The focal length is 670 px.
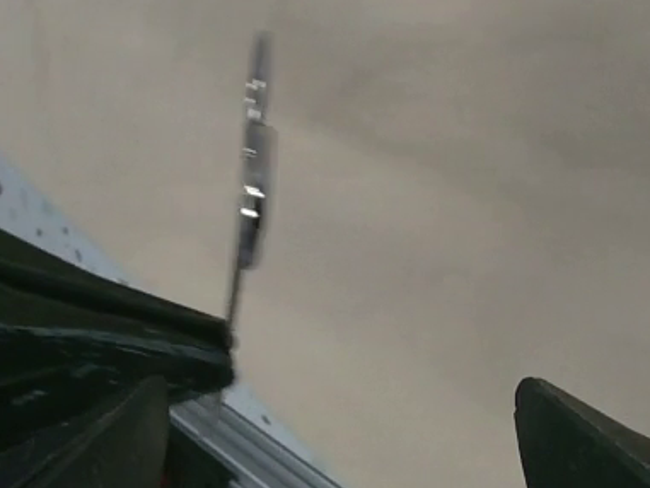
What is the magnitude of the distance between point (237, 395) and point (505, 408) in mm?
187

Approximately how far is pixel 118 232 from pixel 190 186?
9.1 cm

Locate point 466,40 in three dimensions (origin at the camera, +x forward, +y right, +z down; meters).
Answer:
(0.254, 0.052, -0.074)

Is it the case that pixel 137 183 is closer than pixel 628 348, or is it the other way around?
pixel 628 348

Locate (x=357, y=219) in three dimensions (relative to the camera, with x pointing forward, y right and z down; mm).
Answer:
(309, 15, -11)

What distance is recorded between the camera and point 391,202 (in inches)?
11.57

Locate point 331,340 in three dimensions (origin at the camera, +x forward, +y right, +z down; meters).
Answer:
(0.339, 0.004, 0.049)

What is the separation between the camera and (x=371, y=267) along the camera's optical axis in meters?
0.310

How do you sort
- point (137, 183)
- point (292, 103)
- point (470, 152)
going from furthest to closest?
point (137, 183) > point (292, 103) > point (470, 152)

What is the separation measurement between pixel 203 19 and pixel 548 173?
0.634ft

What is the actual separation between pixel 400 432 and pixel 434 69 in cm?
17.0

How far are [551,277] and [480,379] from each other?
0.059 m

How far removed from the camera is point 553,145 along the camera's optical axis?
240 mm

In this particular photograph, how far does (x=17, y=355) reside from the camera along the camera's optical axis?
6.06 inches

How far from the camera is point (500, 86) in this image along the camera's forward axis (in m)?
0.248

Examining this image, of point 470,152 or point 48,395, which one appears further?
point 470,152

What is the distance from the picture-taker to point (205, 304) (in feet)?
1.332

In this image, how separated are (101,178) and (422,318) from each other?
25.3 centimetres

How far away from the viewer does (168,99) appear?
0.381 m

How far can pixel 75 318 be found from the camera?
6.16 inches

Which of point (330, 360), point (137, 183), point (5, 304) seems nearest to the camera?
point (5, 304)

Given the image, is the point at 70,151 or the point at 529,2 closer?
the point at 529,2

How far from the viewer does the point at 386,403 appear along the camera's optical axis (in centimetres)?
32.5
